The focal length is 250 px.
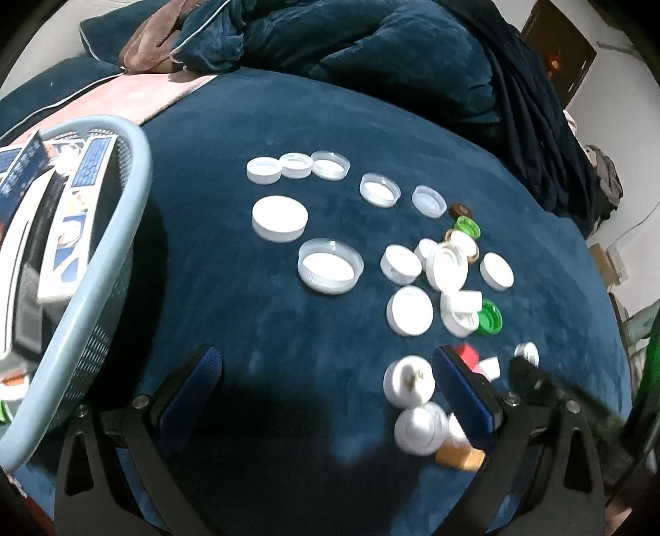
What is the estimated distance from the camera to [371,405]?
12.7 cm

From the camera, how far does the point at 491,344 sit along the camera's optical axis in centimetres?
17.0

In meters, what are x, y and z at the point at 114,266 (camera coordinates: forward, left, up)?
(0.067, 0.076, 0.003)

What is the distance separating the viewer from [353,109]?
39.2 centimetres

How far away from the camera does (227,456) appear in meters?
0.094

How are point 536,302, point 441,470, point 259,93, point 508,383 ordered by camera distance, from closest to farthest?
point 441,470 < point 508,383 < point 536,302 < point 259,93

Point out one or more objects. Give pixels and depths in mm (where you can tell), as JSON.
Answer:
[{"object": "clear lid", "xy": [330, 266]}, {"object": "dark blue blanket", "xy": [256, 330], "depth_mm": 136}, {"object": "large white lid", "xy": [280, 218], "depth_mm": 174}, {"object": "light blue mesh basket", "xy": [103, 264]}]

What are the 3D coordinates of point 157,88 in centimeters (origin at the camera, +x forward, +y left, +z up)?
(31.8, 34.7, 37.8)

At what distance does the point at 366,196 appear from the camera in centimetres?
23.2

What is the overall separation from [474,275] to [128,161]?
0.929 ft

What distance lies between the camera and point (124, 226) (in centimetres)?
7.4

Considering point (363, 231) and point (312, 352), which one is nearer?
point (312, 352)

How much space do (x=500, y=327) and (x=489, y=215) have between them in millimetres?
198

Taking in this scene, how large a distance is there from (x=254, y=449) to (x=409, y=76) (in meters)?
0.642

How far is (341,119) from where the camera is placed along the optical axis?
34.9cm

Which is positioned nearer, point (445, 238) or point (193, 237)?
point (193, 237)

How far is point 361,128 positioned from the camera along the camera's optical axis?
34.5cm

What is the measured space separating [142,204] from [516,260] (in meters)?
0.357
